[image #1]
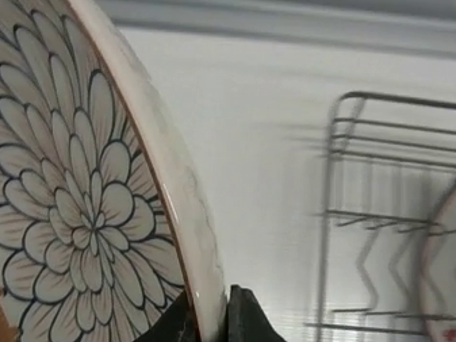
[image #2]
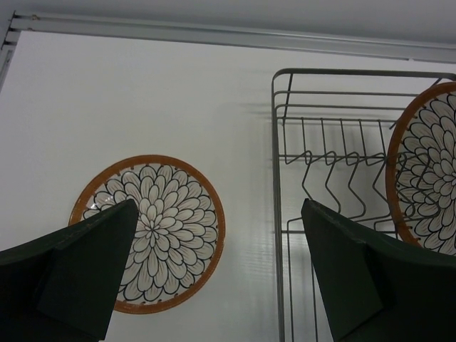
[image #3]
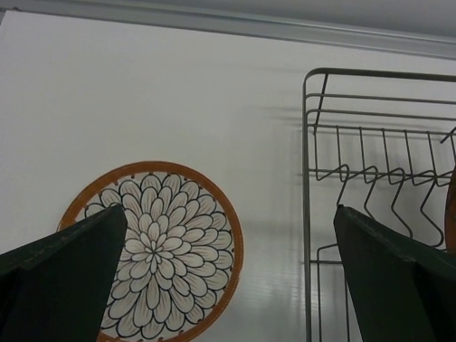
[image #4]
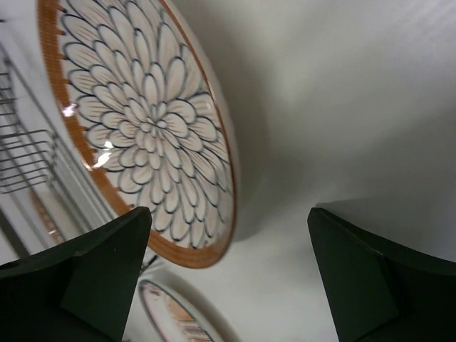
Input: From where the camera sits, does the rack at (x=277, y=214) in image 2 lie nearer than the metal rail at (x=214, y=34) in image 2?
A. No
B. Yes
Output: B
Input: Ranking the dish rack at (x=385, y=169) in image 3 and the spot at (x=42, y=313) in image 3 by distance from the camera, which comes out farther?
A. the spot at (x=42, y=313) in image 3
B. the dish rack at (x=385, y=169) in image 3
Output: B
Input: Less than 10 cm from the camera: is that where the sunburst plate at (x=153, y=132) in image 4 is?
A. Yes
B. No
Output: B
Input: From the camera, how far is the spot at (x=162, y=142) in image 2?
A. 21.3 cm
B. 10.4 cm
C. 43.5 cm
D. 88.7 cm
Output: C
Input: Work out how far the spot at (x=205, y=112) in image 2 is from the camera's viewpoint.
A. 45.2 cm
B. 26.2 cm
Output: A
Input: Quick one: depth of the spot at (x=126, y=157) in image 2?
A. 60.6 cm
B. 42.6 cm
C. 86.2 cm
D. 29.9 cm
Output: B
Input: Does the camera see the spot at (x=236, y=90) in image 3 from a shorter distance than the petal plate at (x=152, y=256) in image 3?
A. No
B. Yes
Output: A
